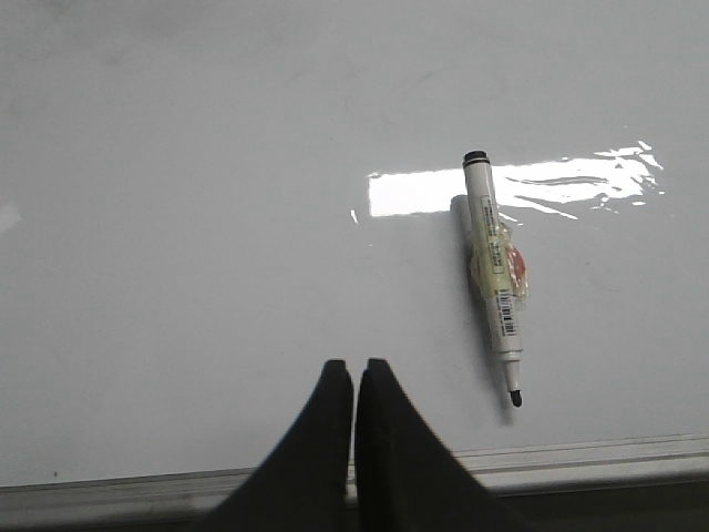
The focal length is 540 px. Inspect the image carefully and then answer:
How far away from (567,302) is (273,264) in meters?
0.17

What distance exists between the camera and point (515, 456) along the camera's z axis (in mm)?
271

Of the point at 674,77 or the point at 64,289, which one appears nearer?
the point at 64,289

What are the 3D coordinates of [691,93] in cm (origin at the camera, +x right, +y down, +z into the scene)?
(21.5, -9.6, 35.3)

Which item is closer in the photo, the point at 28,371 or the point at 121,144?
the point at 28,371

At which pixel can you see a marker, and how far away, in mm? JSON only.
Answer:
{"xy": [493, 277], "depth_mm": 279}

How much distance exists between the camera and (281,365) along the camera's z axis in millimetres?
288

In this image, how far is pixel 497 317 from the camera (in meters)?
0.27

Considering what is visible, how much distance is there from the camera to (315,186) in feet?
1.07

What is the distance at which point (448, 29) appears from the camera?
1.206 feet

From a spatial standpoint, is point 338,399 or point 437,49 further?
point 437,49

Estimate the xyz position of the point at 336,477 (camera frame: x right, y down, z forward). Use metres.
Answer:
(-0.003, 0.031, 0.072)

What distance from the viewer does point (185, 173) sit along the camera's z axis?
327 millimetres

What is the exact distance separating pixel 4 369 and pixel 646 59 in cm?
42.3

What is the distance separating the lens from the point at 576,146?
338 mm

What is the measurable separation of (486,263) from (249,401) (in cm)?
14.1

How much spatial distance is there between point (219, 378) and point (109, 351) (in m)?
0.06

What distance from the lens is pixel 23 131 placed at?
1.105ft
